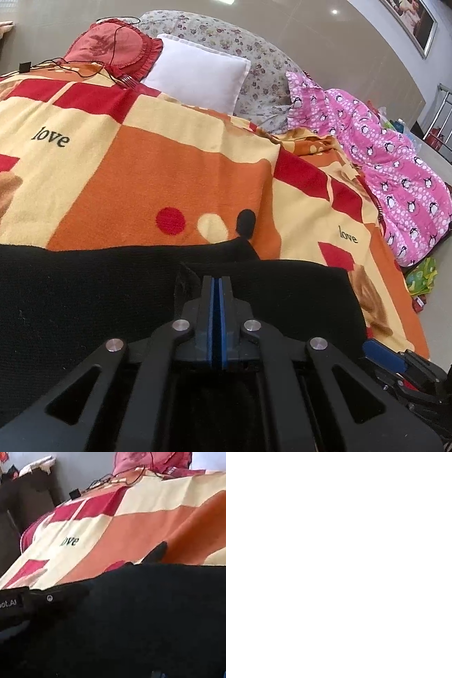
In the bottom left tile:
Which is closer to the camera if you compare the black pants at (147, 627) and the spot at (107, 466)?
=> Of the black pants at (147, 627) and the spot at (107, 466), the camera is closer to the black pants at (147, 627).
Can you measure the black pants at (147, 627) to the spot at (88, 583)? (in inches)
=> The vector from the black pants at (147, 627) to the spot at (88, 583) has a length of 3.4 inches.
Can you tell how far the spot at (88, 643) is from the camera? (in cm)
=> The distance between the lens and the spot at (88, 643) is 15.6 centimetres.
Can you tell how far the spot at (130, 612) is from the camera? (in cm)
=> The spot at (130, 612) appears at a camera distance of 15.9 centimetres.
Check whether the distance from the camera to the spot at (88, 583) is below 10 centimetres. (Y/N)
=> N
